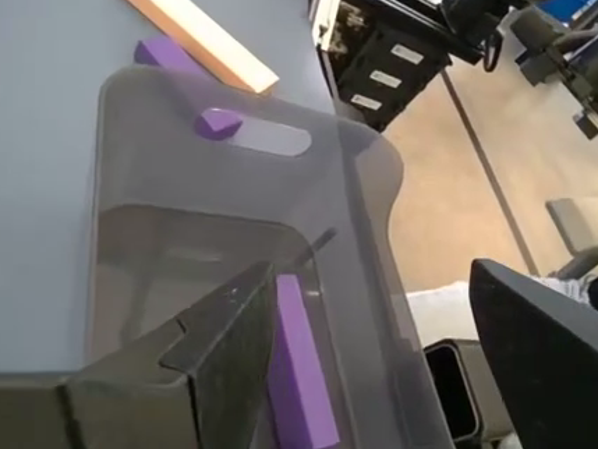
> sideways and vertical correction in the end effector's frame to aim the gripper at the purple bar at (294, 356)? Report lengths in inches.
The gripper should go 1.0 inches left and 2.8 inches down.
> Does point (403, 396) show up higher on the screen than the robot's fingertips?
No.
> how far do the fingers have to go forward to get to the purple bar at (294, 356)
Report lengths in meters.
I'd say 0.063 meters.
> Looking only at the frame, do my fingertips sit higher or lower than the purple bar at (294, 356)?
In the frame, the fingertips appear higher than the purple bar at (294, 356).
